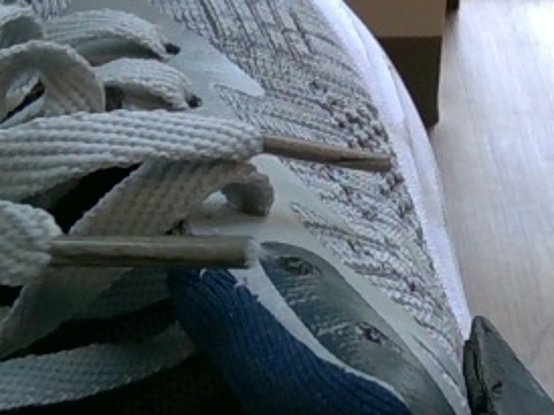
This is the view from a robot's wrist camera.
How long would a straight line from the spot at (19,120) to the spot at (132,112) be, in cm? 1.8 cm
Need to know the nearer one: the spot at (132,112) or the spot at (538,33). the spot at (132,112)
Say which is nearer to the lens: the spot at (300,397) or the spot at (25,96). the spot at (300,397)
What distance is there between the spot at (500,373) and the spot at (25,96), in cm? 6.0 cm
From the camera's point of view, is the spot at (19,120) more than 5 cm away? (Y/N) Y
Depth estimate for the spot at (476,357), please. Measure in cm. 8.9 cm
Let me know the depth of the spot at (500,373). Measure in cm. 8.5 cm
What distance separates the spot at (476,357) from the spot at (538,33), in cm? 99.9 cm
